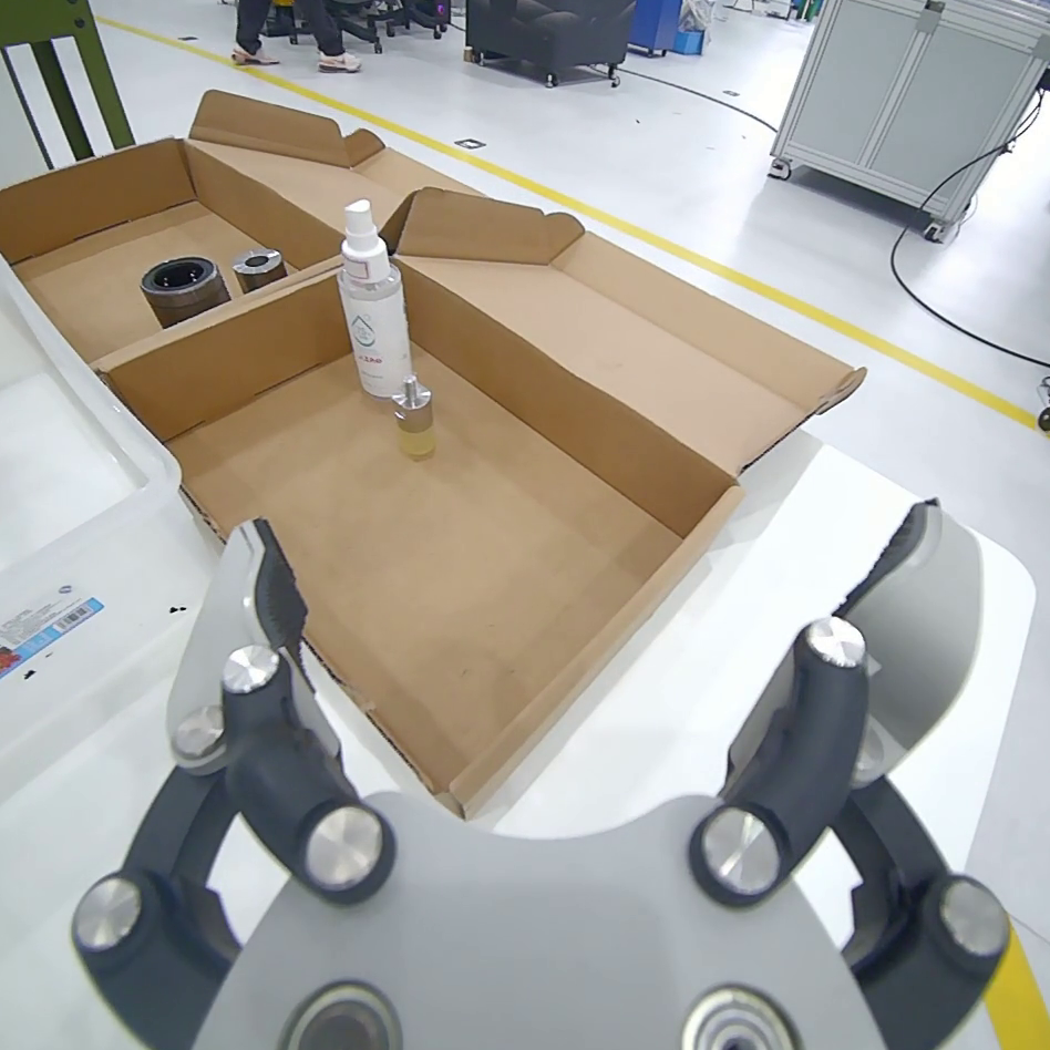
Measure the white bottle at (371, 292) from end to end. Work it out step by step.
Physical span: about 13.3 cm
Edge pixels: (355, 202), (390, 396)
Apparent span = sqrt((390 - 355)^2 + (396 - 202)^2) = 197 px
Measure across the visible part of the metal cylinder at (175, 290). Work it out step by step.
Physical span: about 4.9 cm
Edge pixels: (149, 302), (219, 271)
Apparent span = sqrt((219 - 149)^2 + (302 - 271)^2) = 77 px
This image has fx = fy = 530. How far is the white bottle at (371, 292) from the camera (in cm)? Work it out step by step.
Depth = focal length * physical span / apparent span = 530 * 13.3 / 197 = 35.8 cm
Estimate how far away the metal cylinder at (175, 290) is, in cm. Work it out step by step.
Depth = focal length * physical span / apparent span = 530 * 4.9 / 77 = 33.7 cm
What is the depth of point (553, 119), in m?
2.788
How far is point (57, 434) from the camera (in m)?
0.355
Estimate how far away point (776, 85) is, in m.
3.968
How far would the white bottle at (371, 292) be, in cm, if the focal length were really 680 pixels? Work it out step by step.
Depth = focal length * physical span / apparent span = 680 * 13.3 / 197 = 45.9 cm
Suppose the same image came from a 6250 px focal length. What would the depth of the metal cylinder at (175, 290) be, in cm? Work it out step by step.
Depth = focal length * physical span / apparent span = 6250 * 4.9 / 77 = 397.7 cm
